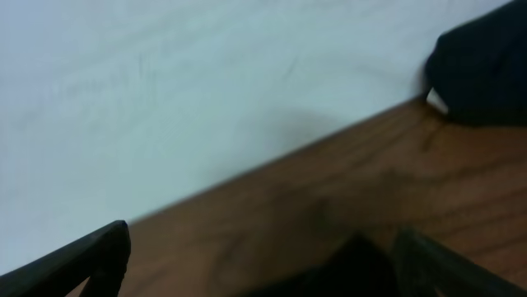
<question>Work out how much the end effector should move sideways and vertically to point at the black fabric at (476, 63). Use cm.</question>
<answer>16.6 to the right, 4.5 up</answer>
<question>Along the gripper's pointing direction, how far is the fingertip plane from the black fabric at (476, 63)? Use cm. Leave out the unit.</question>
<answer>14.4</answer>
